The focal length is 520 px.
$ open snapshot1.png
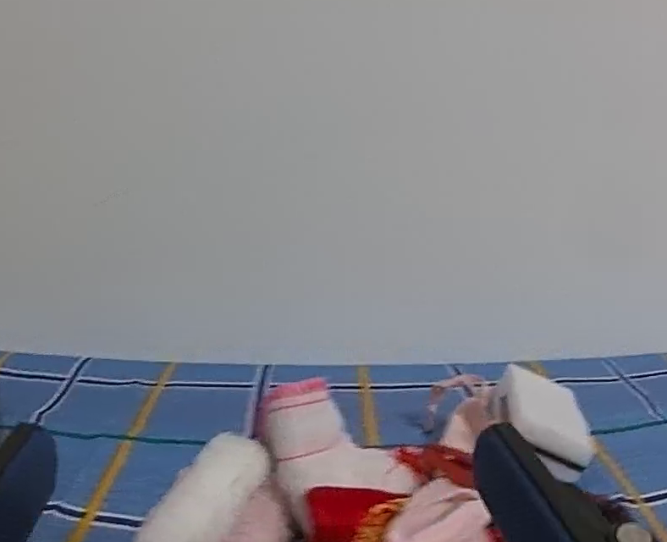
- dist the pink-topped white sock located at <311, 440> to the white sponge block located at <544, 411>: 15 centimetres
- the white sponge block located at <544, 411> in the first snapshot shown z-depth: 28 centimetres
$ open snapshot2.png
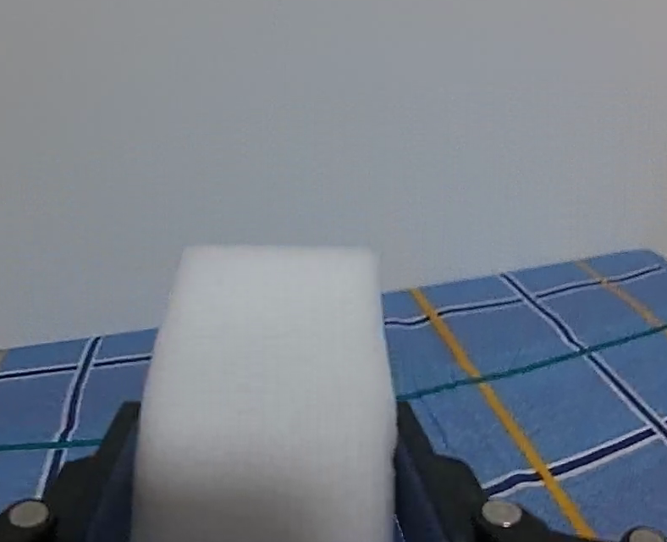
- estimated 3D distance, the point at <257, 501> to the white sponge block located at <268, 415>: 2 centimetres
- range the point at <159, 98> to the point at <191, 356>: 24 centimetres
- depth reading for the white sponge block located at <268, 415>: 11 centimetres
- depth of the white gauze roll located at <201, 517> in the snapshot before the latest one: 18 centimetres
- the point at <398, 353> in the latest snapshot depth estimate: 32 centimetres
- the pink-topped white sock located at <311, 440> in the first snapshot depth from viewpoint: 21 centimetres
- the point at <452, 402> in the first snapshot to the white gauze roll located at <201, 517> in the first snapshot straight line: 23 centimetres
